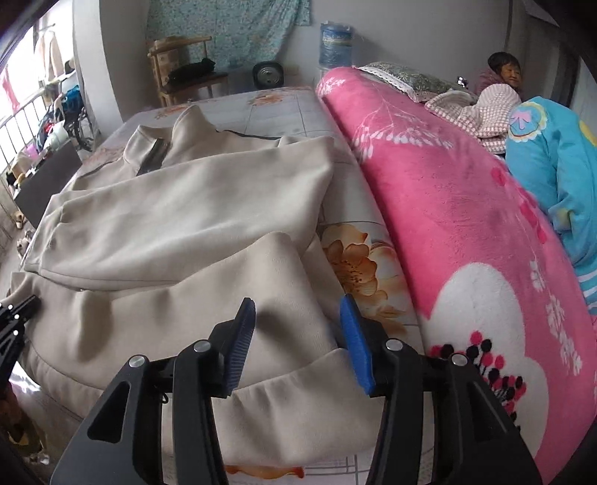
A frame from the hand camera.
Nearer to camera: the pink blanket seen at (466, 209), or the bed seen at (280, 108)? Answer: the pink blanket
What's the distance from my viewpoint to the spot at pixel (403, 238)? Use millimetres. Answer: 203 mm
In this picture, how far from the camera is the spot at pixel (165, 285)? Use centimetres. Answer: 16.2 cm
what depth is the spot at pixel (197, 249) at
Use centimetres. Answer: 16.9 cm
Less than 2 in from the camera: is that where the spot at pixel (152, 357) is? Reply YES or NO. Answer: NO
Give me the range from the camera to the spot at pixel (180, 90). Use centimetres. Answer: 96.4 cm
